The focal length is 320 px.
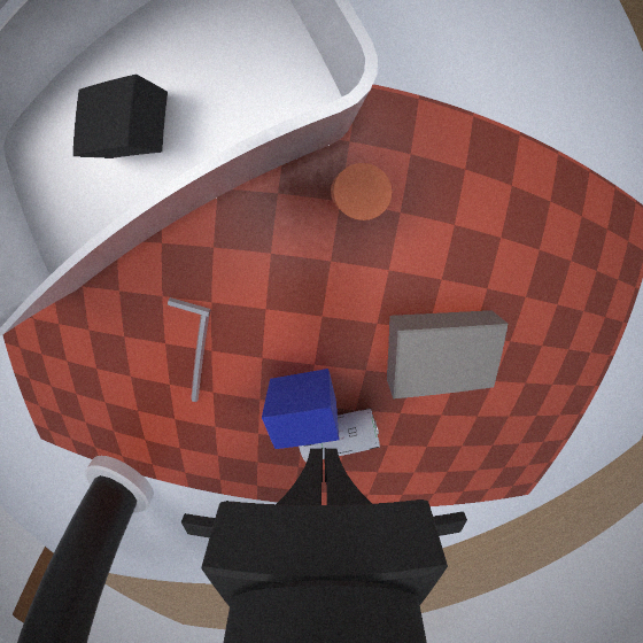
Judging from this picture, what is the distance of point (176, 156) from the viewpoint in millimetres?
171

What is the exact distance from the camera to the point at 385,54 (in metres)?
0.149

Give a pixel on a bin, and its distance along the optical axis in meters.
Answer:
(208, 110), 0.160 meters

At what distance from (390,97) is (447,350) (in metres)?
0.171

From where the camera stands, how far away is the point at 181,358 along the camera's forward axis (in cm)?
23.3

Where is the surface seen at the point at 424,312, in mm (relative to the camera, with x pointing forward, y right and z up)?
(220, 74, 6)

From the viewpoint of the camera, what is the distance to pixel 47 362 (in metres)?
0.236

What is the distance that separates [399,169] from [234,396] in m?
0.209

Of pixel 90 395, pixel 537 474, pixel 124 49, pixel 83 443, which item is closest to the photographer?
pixel 124 49

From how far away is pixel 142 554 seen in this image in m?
0.403

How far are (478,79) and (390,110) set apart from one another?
0.072 meters

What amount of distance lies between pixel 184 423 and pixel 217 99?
0.857ft

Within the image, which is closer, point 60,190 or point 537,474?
point 60,190

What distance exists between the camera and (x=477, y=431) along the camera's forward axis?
0.270 metres

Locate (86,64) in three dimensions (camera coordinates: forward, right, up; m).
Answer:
(0.133, -0.176, 0.192)

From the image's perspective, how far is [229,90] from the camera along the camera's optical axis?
0.155 m

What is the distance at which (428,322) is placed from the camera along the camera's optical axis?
206mm

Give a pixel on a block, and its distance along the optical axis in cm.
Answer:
(301, 410), 19.7 cm

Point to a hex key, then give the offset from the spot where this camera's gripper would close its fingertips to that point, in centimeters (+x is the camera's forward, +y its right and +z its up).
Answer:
(200,340), offset (6.0, -9.0, 5.6)

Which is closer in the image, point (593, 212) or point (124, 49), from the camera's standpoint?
point (124, 49)

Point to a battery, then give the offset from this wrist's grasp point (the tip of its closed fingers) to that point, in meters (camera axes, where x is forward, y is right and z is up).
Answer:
(350, 434), offset (0.067, 0.021, -0.015)

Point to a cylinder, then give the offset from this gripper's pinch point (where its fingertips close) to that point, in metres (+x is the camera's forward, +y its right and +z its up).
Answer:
(362, 191), offset (-0.009, 0.020, 0.137)
